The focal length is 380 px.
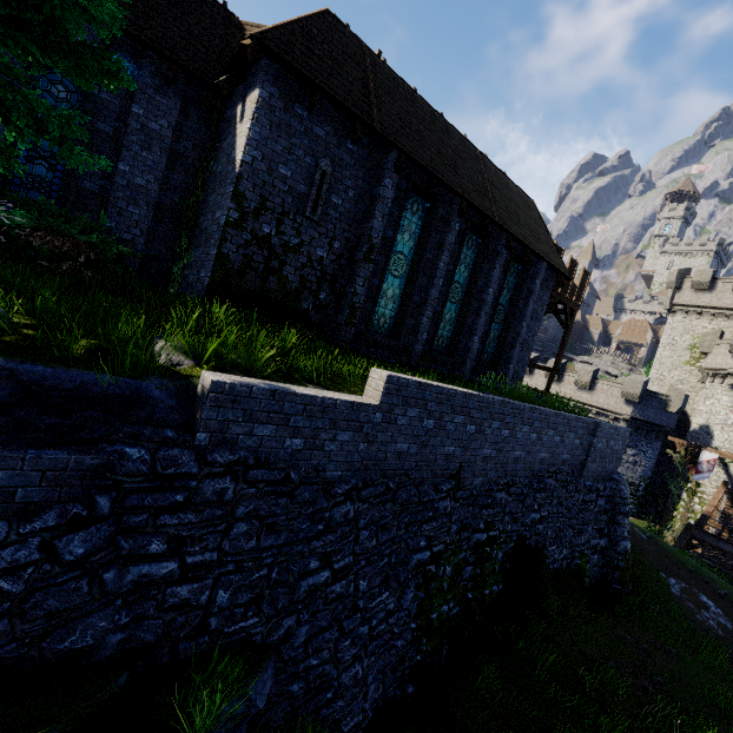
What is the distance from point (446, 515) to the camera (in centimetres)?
874

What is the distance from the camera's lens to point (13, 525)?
4.14 m

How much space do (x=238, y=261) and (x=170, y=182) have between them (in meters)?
3.75

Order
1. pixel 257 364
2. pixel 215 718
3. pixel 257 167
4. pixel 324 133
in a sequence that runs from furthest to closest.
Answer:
pixel 324 133, pixel 257 167, pixel 257 364, pixel 215 718

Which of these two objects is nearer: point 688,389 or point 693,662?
point 693,662

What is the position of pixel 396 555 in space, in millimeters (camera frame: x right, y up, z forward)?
(622, -3887, 7779)

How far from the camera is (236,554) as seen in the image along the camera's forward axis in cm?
565

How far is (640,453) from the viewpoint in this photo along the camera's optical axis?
32389 millimetres

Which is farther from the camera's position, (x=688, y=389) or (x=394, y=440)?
(x=688, y=389)

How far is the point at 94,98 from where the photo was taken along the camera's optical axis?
30.7ft

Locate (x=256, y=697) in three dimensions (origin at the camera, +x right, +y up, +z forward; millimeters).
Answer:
(-1511, -4543, 5247)

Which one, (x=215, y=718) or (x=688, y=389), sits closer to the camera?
(x=215, y=718)

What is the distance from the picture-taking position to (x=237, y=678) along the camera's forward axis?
5188mm

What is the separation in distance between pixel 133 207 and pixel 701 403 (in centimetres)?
4333

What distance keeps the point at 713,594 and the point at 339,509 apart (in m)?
20.4

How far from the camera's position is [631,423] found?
32.4 m

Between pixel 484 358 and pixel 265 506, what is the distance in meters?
12.5

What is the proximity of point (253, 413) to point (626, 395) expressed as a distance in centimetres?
3556

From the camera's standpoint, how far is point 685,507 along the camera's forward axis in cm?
3168

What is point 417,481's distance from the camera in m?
8.10

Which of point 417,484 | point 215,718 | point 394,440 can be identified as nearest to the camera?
point 215,718

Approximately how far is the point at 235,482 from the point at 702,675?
15841 mm

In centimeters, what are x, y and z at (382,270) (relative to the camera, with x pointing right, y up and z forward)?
(50, 298, 1167)
